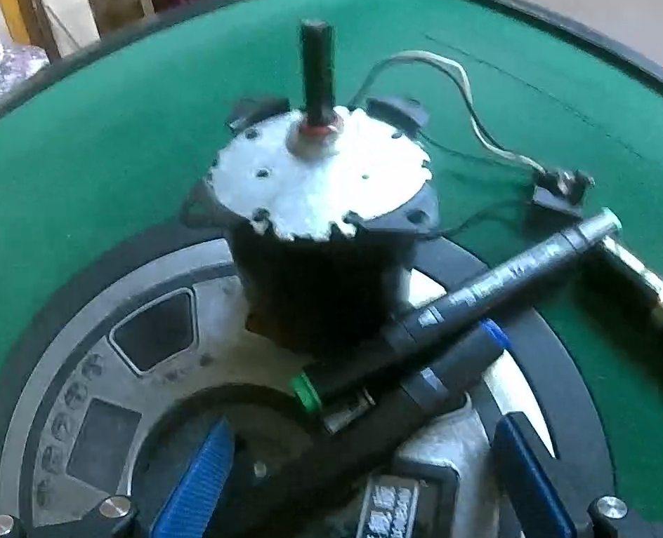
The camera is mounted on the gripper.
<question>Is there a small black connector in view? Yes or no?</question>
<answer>Yes.</answer>
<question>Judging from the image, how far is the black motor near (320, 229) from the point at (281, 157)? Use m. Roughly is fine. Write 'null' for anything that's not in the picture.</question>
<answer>0.03 m.</answer>
